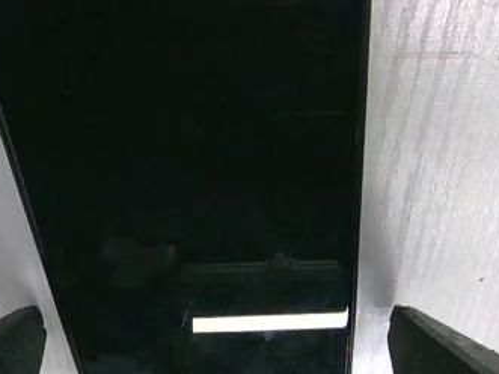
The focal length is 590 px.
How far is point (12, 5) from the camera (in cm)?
10.5
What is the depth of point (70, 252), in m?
0.135
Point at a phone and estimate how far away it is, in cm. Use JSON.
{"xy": [168, 29], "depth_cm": 10.8}
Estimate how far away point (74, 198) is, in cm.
12.7
